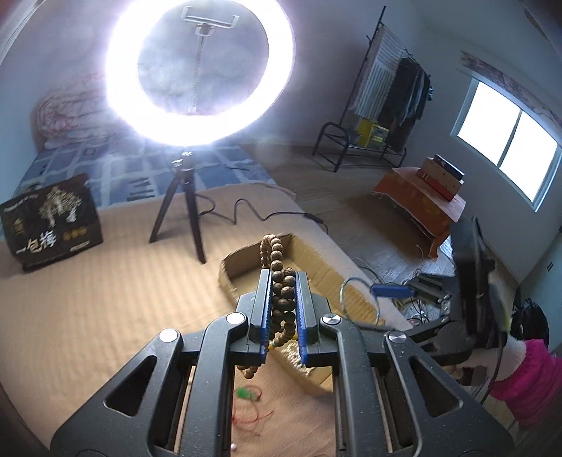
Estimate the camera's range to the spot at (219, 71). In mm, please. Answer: 235mm
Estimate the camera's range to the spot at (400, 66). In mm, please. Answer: 1496mm
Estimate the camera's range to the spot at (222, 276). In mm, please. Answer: 317mm
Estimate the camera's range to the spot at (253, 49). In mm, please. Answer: 228mm
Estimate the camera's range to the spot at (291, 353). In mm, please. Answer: 285mm
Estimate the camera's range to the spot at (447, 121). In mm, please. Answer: 2115mm
